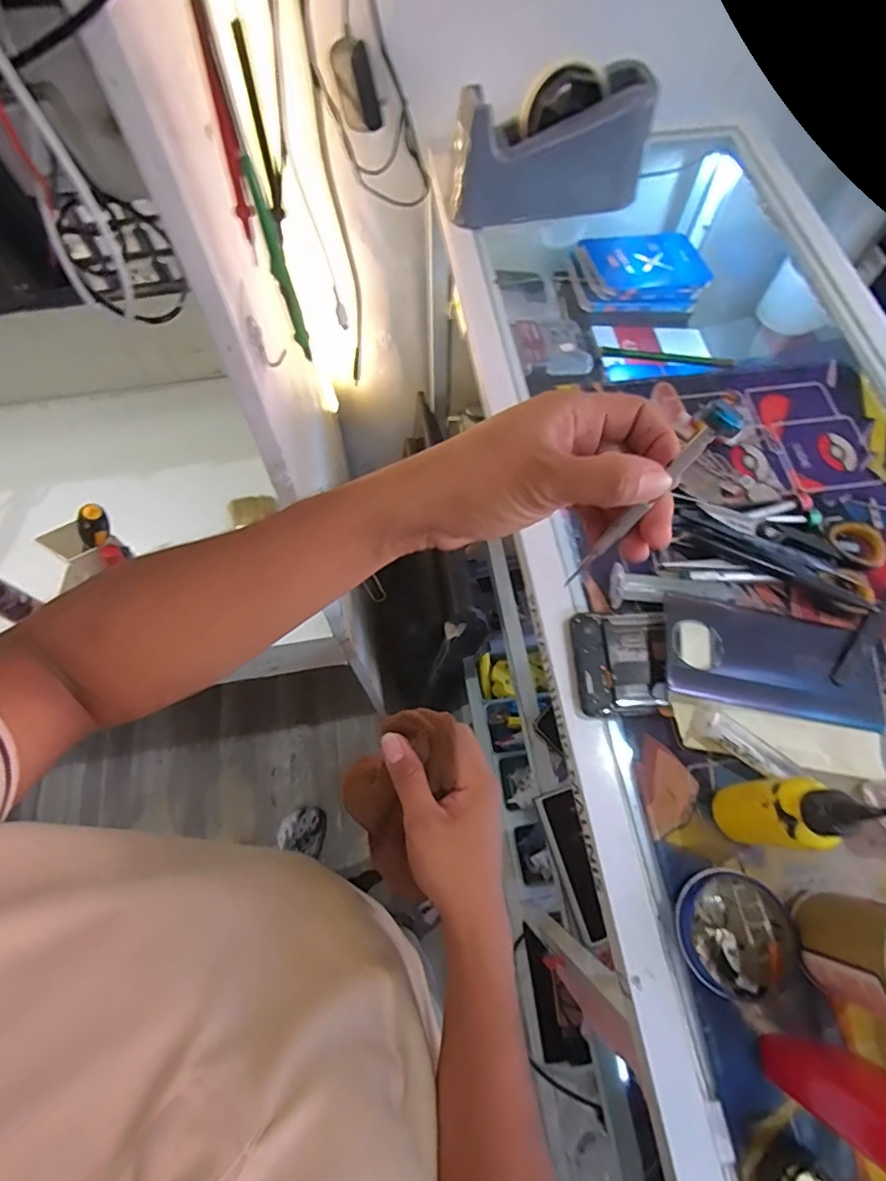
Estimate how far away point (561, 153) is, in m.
0.51
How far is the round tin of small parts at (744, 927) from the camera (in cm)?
31.4
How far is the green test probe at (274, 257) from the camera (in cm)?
34.7
